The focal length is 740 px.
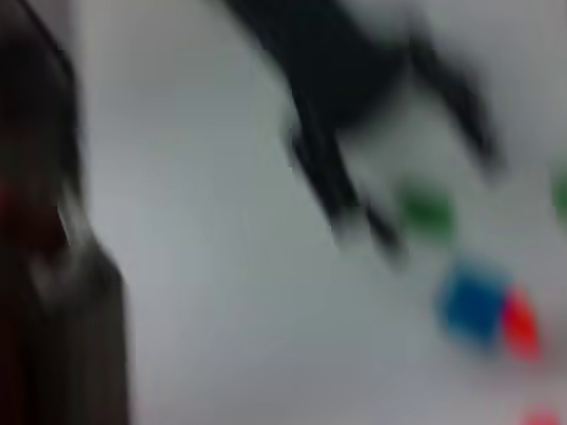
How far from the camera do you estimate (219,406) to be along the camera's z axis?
0.410 meters

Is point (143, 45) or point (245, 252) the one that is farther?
point (143, 45)

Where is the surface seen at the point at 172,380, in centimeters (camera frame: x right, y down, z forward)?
(-6.2, 9.5, 42.4)

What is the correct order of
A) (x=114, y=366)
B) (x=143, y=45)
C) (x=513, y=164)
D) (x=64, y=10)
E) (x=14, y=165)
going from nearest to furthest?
(x=513, y=164)
(x=143, y=45)
(x=64, y=10)
(x=114, y=366)
(x=14, y=165)

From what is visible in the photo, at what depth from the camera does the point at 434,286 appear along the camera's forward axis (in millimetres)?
409

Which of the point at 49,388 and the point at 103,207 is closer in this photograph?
the point at 103,207

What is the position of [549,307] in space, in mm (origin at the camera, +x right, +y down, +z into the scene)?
(139, 49, 387)

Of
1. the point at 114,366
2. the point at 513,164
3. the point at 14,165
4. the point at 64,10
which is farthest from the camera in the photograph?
the point at 14,165

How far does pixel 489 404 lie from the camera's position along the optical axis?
0.373 meters

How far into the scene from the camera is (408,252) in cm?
42.2

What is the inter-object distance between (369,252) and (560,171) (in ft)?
0.385

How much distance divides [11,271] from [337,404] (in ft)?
3.978

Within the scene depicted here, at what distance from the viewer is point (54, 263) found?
1.426 m

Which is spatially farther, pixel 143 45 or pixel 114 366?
pixel 114 366

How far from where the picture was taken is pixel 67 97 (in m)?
1.581

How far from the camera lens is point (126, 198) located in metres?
0.493

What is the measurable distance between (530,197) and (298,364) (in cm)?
16.1

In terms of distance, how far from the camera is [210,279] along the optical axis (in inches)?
17.64

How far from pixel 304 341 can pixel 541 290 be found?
0.428 ft

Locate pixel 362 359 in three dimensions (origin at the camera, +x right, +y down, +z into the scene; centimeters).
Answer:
(4.2, 7.9, 40.1)

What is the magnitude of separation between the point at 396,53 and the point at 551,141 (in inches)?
5.51

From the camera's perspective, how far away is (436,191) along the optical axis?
0.434 metres
